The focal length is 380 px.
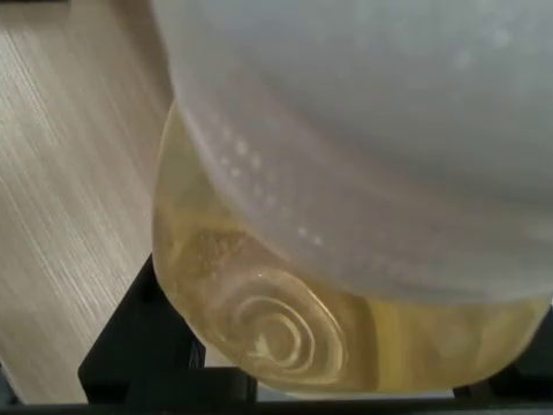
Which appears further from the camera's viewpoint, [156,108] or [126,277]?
[156,108]

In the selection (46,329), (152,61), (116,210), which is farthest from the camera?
(152,61)

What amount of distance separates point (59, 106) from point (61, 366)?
0.874 ft

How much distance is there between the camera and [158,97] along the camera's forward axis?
496 millimetres

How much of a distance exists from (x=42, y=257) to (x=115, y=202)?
0.092 metres

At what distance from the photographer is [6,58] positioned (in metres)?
0.392

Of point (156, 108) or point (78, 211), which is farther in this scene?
point (156, 108)

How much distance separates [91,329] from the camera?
0.370 m

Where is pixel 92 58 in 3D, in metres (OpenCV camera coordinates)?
(-0.220, -0.179, 0.454)

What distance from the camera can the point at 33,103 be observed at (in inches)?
15.58

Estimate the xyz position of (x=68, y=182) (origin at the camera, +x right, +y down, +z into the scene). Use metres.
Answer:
(-0.216, -0.026, 0.395)

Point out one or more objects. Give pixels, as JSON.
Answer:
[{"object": "bottle", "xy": [292, 311]}]

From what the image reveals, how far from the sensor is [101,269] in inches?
15.40

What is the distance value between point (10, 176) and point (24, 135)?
4.7 cm

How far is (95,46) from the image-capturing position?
0.461m

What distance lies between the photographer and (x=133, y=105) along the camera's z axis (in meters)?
0.470

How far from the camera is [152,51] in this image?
514mm
